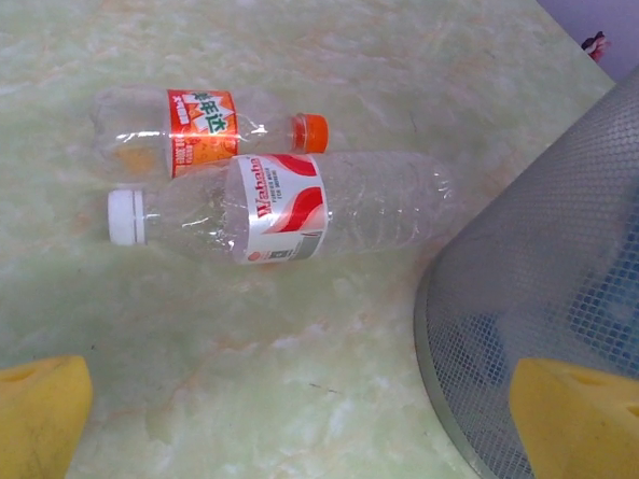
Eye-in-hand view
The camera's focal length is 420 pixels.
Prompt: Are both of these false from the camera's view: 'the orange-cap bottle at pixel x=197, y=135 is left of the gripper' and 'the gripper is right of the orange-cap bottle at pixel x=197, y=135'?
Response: no

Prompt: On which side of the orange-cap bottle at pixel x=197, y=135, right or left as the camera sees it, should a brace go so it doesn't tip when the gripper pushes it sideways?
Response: left

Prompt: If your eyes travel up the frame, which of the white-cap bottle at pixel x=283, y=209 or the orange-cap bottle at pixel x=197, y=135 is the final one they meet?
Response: the orange-cap bottle

